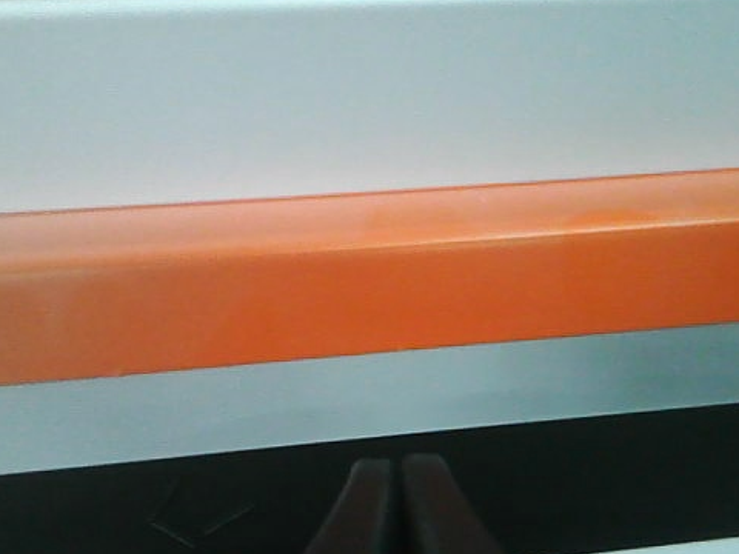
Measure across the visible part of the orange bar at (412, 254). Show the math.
Actual size ≈ 3.1 cm
Edge pixels: (409, 192), (418, 346)
Apparent size = √((418 − 409)² + (346 − 192)²) = 154 px
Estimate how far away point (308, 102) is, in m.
0.145
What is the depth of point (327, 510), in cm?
26.7
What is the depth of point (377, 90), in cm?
14.6
